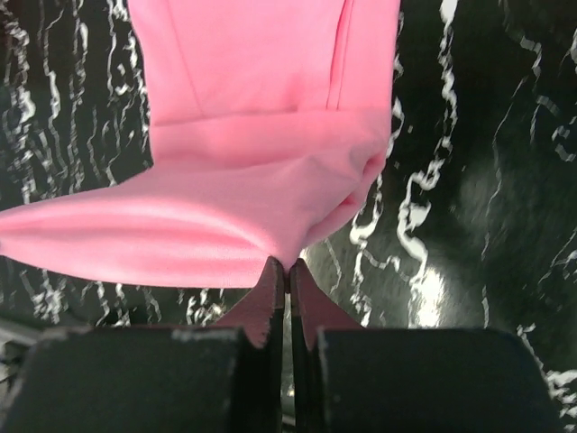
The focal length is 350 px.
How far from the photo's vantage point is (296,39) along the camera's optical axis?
28.4 cm

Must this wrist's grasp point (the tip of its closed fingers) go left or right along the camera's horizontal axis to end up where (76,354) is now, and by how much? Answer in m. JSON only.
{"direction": "left", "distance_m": 0.018}

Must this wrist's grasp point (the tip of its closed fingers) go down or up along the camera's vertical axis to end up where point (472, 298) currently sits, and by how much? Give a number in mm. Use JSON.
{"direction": "down", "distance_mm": 42}

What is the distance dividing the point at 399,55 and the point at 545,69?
0.10 metres

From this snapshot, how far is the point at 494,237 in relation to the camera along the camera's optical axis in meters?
0.27

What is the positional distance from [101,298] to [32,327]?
0.546 ft

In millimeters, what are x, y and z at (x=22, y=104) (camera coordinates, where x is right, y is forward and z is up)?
(-338, 439, 146)

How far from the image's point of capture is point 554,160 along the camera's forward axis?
243 millimetres

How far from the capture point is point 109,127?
0.39 metres

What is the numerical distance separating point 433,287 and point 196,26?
307 mm

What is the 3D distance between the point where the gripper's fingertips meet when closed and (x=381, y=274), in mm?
175

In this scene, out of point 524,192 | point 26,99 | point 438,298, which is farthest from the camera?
point 26,99

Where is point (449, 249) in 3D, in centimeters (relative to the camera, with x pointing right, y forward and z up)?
(12.5, 27.9, -2.3)

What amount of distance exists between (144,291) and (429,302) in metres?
0.31

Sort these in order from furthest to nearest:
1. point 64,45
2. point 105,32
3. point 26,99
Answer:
point 26,99 > point 64,45 > point 105,32

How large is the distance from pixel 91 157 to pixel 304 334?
0.42 m

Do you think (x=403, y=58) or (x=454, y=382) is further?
(x=403, y=58)

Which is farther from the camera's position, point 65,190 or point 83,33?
point 65,190

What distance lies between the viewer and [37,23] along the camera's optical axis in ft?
1.33

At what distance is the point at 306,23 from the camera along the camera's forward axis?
27.6 centimetres

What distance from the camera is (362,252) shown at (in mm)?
306

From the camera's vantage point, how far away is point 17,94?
0.44 meters

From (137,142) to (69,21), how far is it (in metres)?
0.16

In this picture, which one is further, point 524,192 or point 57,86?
point 57,86

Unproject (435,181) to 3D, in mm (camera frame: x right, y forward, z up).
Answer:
(111, 275, 30)

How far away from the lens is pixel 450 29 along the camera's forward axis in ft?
0.83

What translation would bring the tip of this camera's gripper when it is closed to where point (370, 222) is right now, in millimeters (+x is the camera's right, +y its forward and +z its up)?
(68, 150, 18)
